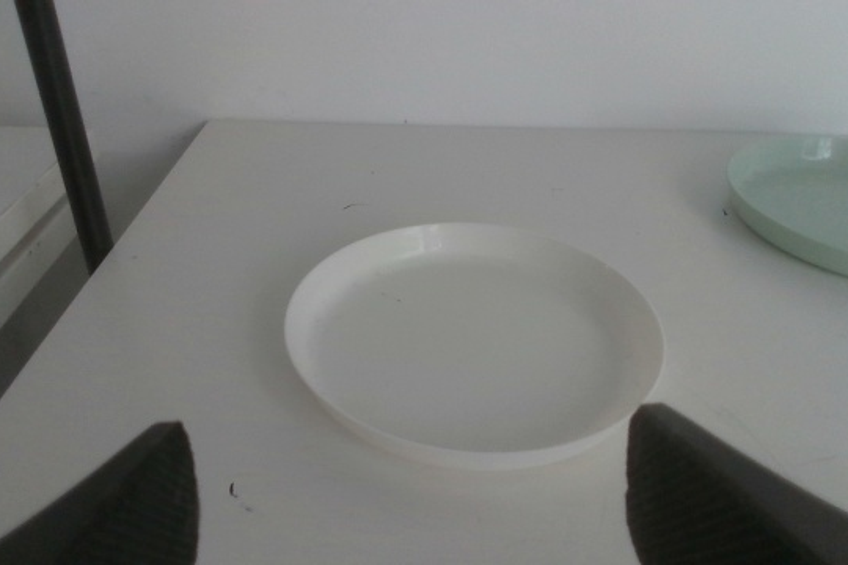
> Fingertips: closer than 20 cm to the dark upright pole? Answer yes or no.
No
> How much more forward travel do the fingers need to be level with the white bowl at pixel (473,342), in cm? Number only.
24.5
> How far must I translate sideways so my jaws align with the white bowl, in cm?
right by 3.9
